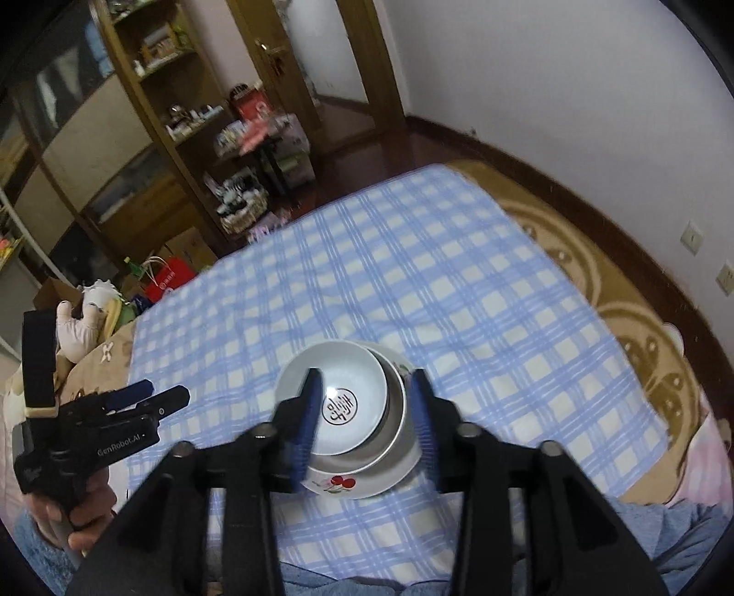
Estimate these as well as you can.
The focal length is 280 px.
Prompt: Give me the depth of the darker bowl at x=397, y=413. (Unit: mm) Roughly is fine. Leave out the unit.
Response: 264

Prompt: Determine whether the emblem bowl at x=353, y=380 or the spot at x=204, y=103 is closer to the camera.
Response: emblem bowl at x=353, y=380

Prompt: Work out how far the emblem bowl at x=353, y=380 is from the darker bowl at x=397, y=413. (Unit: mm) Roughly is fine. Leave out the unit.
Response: 63

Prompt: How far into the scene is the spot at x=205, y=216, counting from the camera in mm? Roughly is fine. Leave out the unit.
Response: 1305

